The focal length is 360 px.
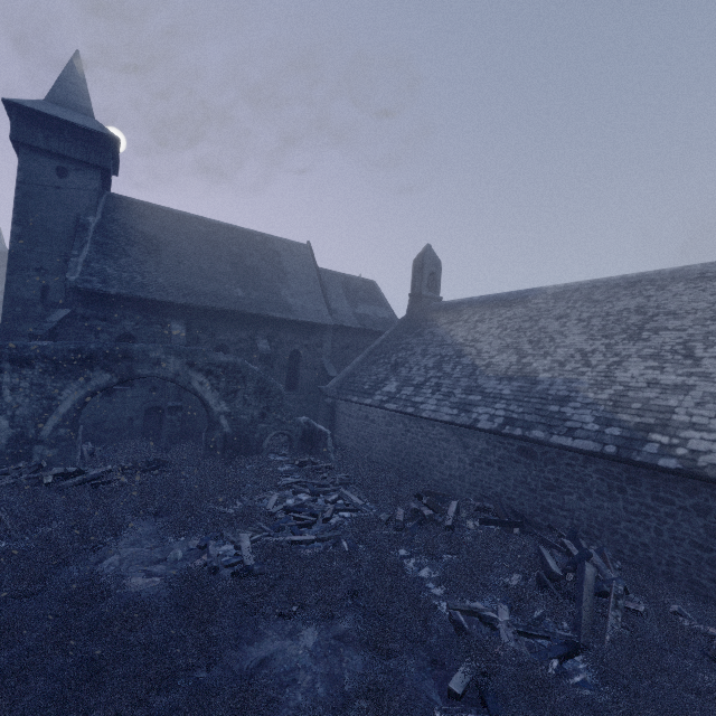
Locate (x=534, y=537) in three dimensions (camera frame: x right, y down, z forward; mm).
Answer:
(4772, 4863, 9695)

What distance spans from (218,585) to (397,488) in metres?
7.96

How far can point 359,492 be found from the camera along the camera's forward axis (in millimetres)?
12555

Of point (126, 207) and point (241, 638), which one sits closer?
point (241, 638)

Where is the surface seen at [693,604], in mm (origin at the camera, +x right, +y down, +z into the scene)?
(6661, 4904, 7117)

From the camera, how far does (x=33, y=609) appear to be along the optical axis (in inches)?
221

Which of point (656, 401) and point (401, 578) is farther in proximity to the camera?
point (656, 401)

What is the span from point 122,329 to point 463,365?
1583 centimetres

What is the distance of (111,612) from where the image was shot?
5.71 meters

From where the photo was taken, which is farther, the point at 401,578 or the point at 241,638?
the point at 401,578

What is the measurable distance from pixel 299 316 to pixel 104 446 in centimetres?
1166

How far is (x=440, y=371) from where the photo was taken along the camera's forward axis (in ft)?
53.0

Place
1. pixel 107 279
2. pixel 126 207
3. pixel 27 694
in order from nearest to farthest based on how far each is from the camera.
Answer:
pixel 27 694, pixel 107 279, pixel 126 207

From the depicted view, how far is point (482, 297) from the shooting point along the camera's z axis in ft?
66.3

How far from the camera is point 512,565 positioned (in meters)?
8.27

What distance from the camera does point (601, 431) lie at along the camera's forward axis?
9.48 meters

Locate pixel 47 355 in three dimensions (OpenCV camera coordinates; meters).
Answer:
(-10.68, -0.10, 12.32)

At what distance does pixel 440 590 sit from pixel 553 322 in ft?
37.5

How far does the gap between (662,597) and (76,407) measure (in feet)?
56.6

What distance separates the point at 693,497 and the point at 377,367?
1407 cm

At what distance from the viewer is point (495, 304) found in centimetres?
1873

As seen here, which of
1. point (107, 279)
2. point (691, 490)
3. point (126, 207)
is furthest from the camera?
point (126, 207)
